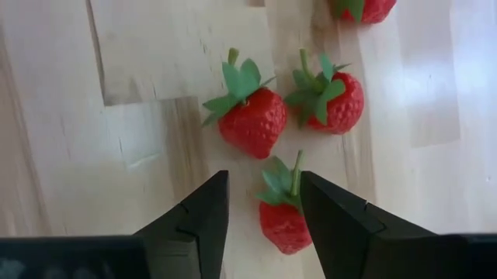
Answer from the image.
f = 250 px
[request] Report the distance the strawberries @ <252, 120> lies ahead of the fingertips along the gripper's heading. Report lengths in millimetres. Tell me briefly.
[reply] Looking down the gripper's axis, the fingertips are behind the strawberries @ <252, 120> by 9mm.
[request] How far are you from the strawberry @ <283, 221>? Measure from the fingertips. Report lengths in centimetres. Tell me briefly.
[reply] The straight-line distance between the gripper tips and the strawberry @ <283, 221> is 2.4cm.
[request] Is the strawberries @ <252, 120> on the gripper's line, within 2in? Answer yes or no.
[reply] yes
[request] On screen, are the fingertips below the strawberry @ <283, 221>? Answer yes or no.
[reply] No.
